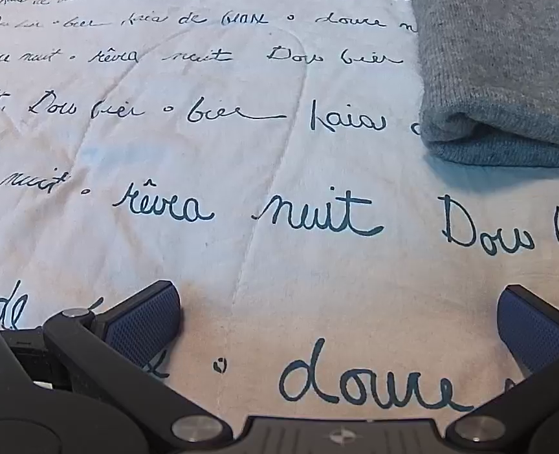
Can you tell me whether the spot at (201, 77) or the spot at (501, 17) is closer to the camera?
The spot at (501, 17) is in front.
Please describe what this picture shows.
A gripper is positioned above a pale fabric covered in dark cursive writing, with a folded grey-blue knitted textile lying at the upper right.
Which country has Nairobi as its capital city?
Kenya
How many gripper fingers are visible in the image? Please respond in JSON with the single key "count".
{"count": 2}
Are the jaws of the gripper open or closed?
Open
